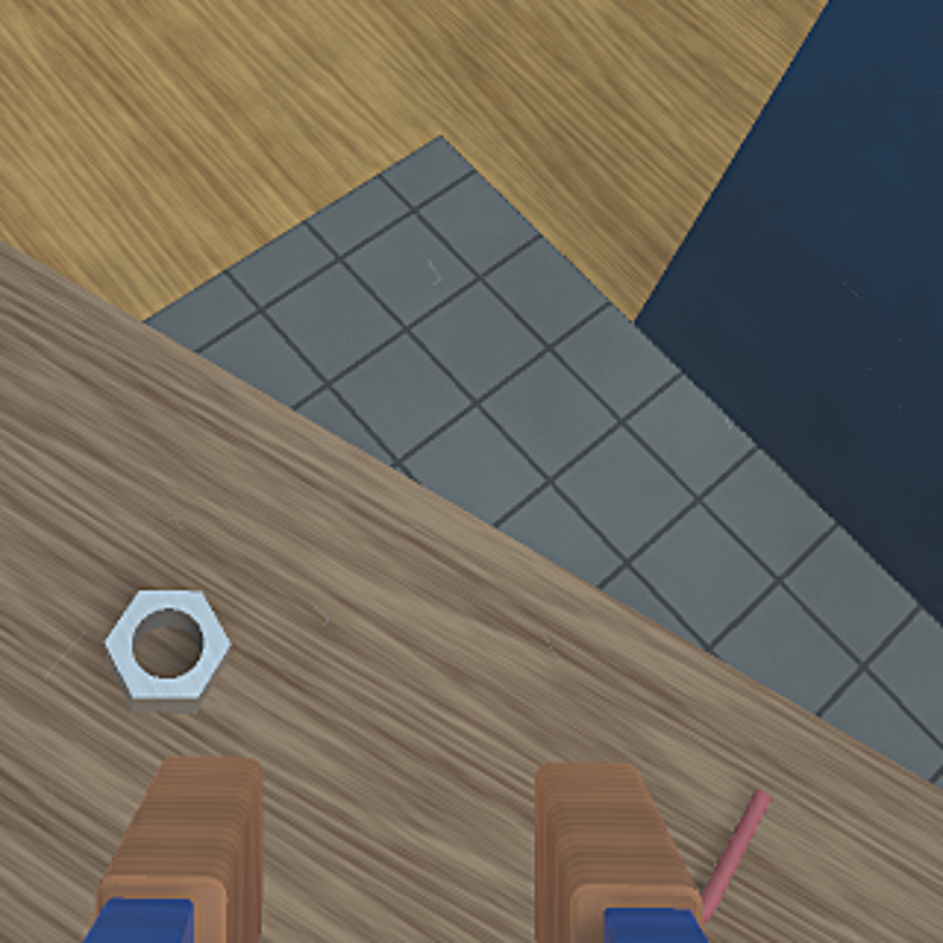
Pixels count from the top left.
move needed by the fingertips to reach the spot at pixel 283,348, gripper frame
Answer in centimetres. In the tool frame, the spot at pixel 283,348 is offset from the fingertips by 3.3 centimetres left, 3.9 centimetres up and 25.2 centimetres forward.
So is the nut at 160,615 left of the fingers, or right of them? To grasp the nut at 160,615, the jaws have to slide left.
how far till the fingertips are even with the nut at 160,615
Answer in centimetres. The nut at 160,615 lies ahead of the gripper tips, along the gripper axis, by 19.6 centimetres.
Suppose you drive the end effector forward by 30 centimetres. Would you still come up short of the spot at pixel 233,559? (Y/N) N
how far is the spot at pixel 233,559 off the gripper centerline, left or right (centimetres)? The lateral offset of the spot at pixel 233,559 from the gripper fingertips is 4.3 centimetres left.
